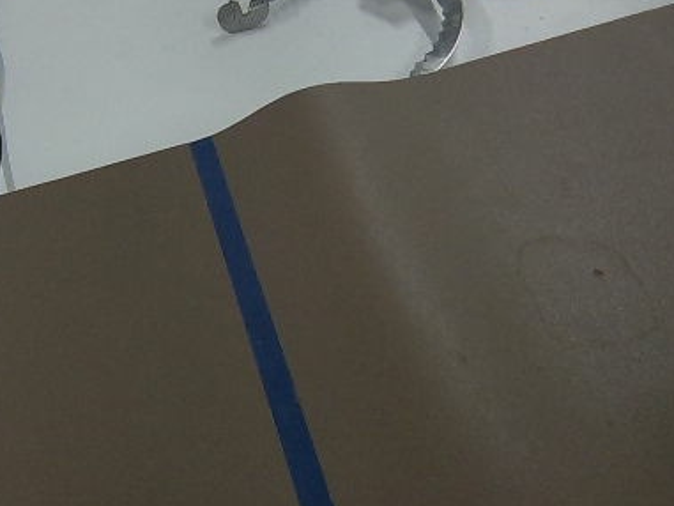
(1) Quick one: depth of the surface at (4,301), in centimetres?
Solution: Depth: 30.7 cm.
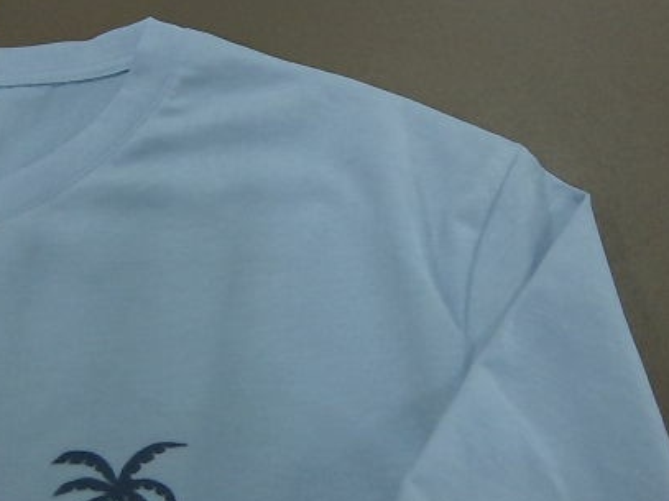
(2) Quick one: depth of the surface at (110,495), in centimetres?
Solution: Depth: 22.9 cm.
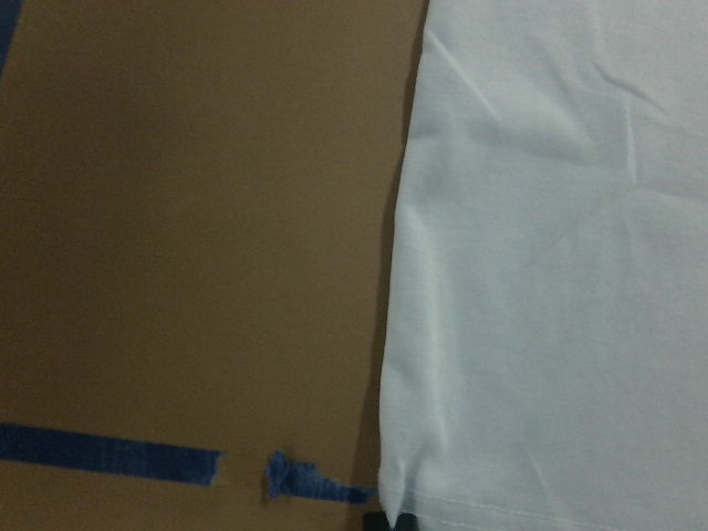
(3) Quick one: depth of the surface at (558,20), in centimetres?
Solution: Depth: 19.2 cm.
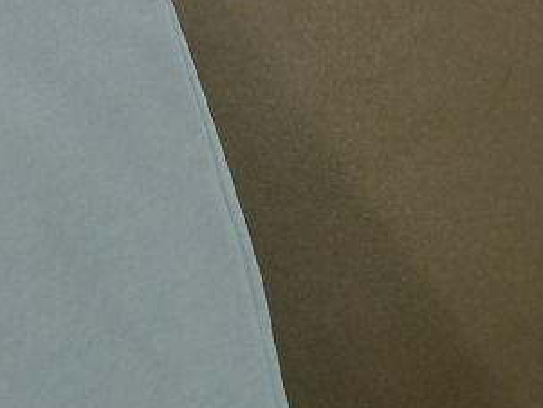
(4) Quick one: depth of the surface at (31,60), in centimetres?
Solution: Depth: 34.7 cm.
